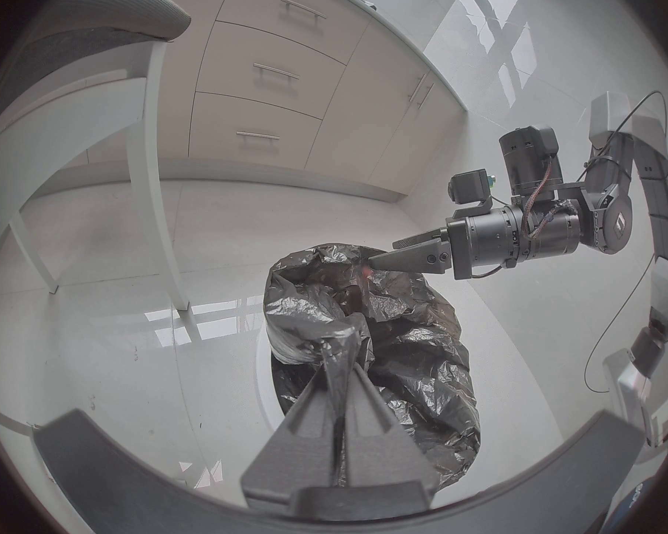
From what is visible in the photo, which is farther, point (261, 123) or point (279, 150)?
point (279, 150)

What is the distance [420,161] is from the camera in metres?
1.00

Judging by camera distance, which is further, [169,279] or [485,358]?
[485,358]

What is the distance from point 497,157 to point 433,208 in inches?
19.06

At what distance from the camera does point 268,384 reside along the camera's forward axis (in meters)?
0.12

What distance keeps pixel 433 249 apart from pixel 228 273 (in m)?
0.45

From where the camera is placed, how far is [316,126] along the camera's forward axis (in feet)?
2.04

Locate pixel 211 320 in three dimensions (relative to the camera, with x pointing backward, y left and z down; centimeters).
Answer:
(-34.4, 25.1, 11.0)

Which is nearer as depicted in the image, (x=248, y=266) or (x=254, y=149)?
(x=248, y=266)

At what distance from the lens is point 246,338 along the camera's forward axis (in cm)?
35.4

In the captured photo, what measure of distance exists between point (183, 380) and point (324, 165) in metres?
0.87

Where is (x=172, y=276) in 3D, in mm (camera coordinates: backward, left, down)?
(-253, 261, 17)

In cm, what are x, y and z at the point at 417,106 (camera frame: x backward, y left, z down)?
(-68.5, -39.5, -75.9)

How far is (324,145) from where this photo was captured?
70.6cm

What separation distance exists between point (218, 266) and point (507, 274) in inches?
48.73

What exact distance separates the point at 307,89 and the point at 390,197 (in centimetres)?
88.9

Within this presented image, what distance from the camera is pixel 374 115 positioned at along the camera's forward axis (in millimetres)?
666

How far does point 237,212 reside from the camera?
59.1 cm

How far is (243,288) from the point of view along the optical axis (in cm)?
42.4

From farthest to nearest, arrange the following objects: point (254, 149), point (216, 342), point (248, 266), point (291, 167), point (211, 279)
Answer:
point (291, 167)
point (254, 149)
point (248, 266)
point (211, 279)
point (216, 342)

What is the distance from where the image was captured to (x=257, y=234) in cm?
56.2

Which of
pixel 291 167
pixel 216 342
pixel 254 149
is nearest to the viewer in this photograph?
pixel 216 342

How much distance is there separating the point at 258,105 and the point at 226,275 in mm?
547
